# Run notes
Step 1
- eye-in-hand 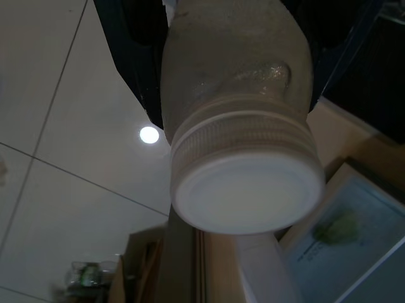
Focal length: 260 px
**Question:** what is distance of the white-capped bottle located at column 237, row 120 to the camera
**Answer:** 56 millimeters, roughly.

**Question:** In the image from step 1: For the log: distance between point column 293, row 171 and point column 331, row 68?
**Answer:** Close to 33 millimeters.

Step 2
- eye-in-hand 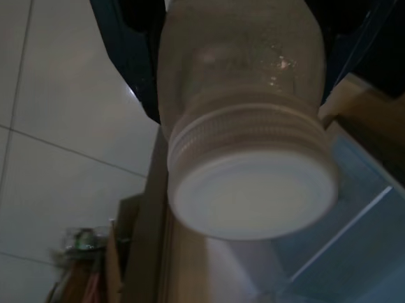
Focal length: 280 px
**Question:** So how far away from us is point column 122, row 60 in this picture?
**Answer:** Roughly 71 millimeters from the viewpoint.

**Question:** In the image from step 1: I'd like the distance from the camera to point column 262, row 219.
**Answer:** Its depth is about 71 millimeters.

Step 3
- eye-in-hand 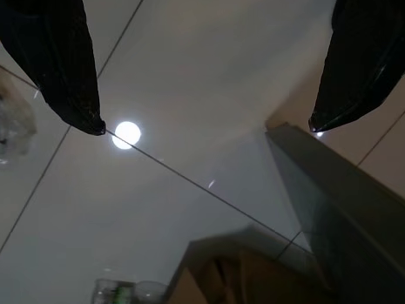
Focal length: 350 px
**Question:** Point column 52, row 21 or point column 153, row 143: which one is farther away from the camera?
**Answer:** Point column 153, row 143 lies farther out.

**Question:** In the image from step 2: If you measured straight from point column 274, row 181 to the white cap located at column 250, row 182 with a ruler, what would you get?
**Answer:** approx 6 millimeters

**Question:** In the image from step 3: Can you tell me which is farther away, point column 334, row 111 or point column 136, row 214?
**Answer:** The farther one is point column 136, row 214.

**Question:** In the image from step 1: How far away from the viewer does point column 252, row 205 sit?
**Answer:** I'd say 66 millimeters.

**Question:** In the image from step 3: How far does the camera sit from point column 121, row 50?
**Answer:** Maybe 696 millimeters.

